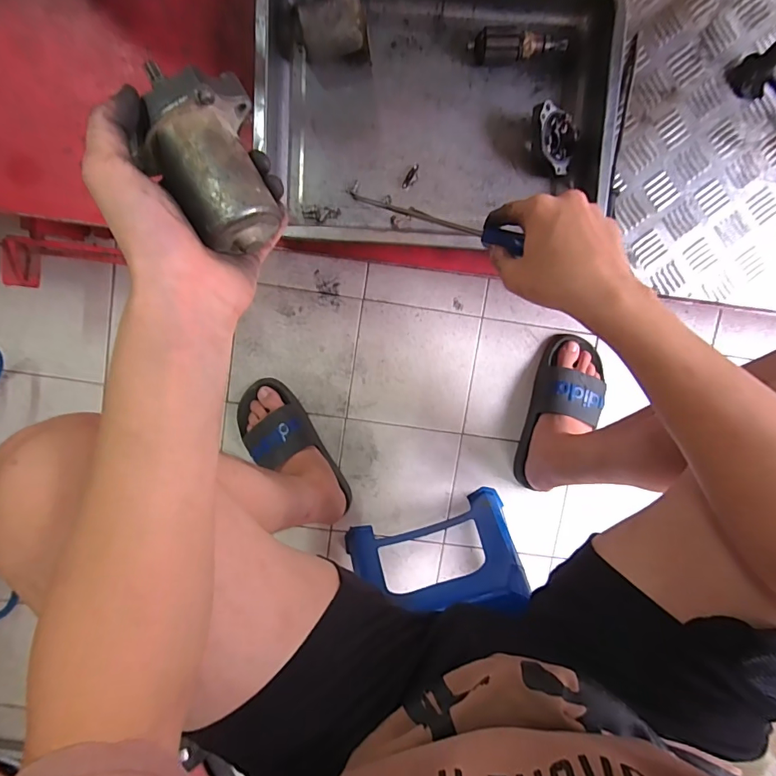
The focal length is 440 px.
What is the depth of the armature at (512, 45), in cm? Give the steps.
Endpoints: (467, 45), (567, 45)
Real size ≈ 11.3 cm
Size in the image = 567 - 467 = 100 px
Depth = focal length * real size / size in the image = 440 * 11.3 / 100 = 49.7 cm
